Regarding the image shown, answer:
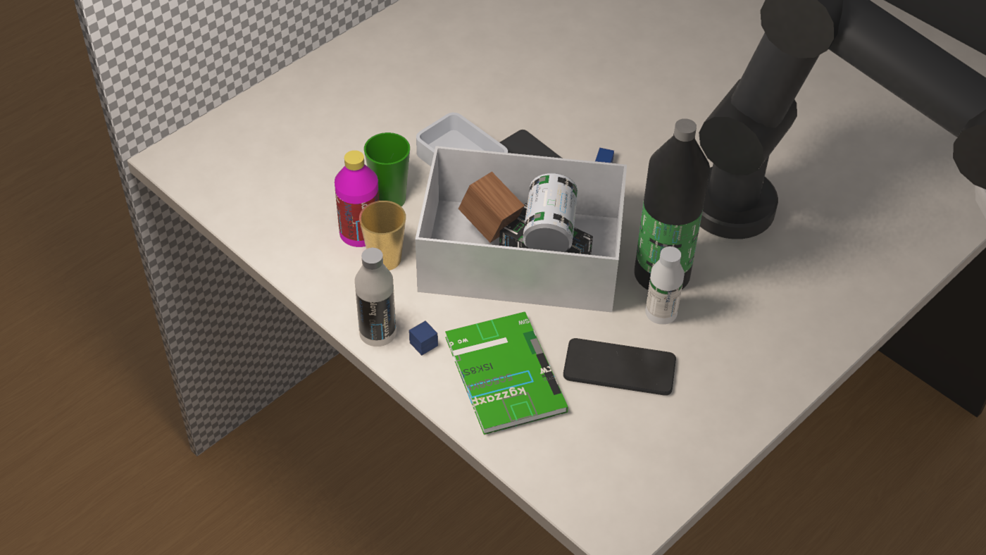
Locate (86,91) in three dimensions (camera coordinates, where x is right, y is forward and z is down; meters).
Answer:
(-1.083, 3.750, -0.496)

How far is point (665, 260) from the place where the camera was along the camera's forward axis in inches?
80.26

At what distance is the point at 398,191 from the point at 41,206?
1.558 meters

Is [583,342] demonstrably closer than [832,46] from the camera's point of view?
No

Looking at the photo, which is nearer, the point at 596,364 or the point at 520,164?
the point at 596,364

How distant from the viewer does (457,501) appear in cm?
293.2

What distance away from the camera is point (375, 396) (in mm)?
3107

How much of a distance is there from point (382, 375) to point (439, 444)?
99.1 centimetres

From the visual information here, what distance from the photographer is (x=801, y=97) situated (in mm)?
2472

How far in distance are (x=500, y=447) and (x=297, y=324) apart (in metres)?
1.110

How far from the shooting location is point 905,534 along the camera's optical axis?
2.897m

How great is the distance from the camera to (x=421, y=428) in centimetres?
305.2

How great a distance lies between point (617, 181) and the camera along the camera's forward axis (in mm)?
2207

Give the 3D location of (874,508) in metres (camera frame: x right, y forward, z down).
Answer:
(0.795, 2.936, 0.483)

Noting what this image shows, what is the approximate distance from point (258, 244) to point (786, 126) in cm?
84.0

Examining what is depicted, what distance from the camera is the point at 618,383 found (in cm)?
204.5

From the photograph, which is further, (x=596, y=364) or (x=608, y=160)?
(x=608, y=160)
